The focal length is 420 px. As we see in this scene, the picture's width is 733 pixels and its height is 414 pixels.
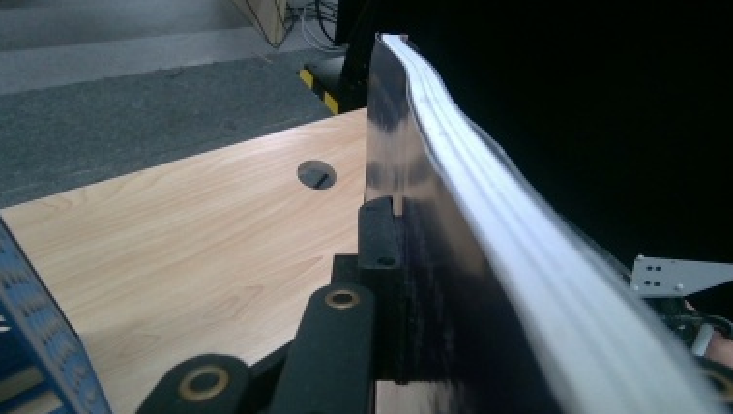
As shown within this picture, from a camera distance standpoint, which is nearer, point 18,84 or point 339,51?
point 18,84

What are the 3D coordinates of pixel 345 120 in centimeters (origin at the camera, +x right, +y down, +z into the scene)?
(-3.1, -12.4, 60.5)

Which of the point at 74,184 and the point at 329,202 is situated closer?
the point at 329,202

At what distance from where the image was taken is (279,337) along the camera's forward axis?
387mm

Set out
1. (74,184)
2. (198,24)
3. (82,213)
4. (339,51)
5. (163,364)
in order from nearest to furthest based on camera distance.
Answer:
(163,364) < (82,213) < (74,184) < (198,24) < (339,51)

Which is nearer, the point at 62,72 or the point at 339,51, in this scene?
the point at 62,72

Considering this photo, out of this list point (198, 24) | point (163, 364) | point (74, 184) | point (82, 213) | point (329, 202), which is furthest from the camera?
point (198, 24)

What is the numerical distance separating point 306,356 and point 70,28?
1868 mm

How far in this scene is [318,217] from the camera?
19.13 inches

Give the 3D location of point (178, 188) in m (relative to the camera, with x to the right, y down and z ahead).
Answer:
(-0.205, -0.020, 0.459)

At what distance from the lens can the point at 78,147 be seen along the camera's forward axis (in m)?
1.17

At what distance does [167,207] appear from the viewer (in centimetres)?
44.0

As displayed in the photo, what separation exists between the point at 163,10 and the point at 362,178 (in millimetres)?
1586

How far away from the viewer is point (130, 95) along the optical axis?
1.35 meters

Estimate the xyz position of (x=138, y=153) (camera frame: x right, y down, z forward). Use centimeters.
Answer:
(-66.1, -15.4, 121.2)

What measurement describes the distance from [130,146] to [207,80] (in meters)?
0.40

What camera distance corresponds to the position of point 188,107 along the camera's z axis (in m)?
1.39

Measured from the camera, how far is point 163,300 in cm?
38.1

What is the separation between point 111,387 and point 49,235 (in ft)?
0.54

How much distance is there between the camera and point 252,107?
1.47 metres

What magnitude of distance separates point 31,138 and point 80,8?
2.267 feet

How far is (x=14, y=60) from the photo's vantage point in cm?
130.8

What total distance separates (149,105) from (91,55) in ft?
1.03
